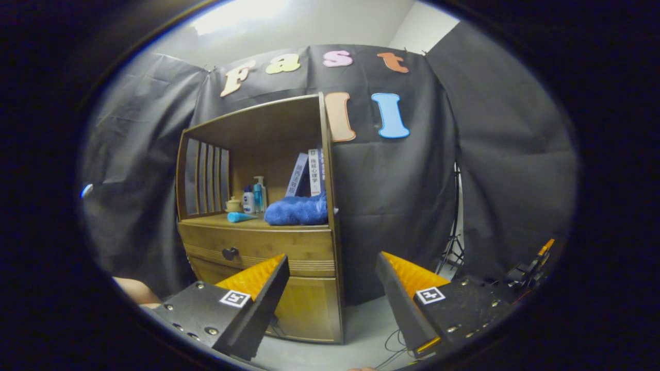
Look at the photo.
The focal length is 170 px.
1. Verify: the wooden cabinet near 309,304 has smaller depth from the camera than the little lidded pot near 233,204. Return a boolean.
true
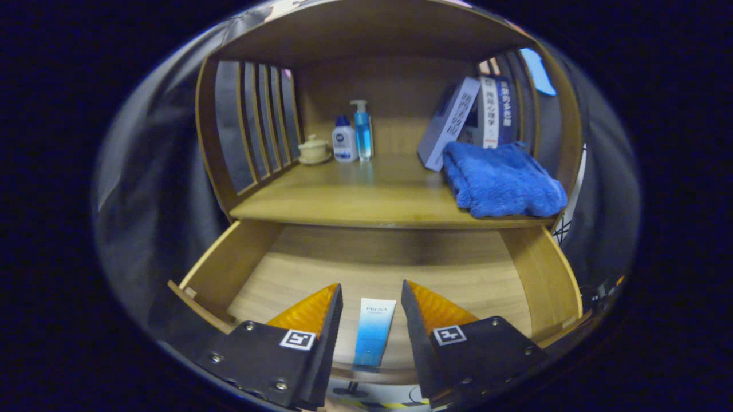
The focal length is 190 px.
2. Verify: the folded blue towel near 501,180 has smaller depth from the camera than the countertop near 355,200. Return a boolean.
true
